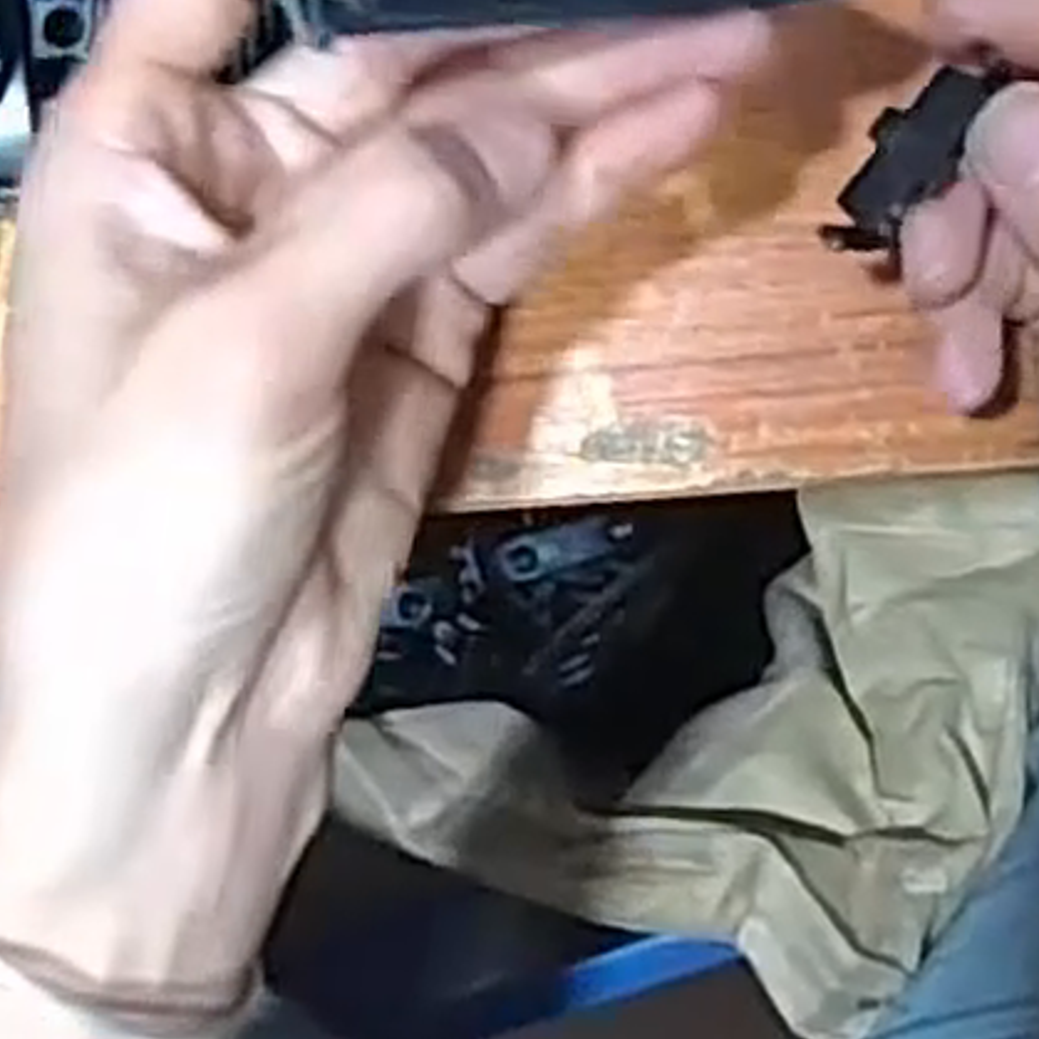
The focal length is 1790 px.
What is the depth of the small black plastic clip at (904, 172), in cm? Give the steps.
Edges: (962, 66), (860, 253)
Actual span ≈ 3.1 cm
Apparent span = √((962 − 860)² + (253 − 66)²) = 213 px
Distance from the camera = focal length × actual span / apparent span = 1790 × 3.1 / 213 = 26.1 cm
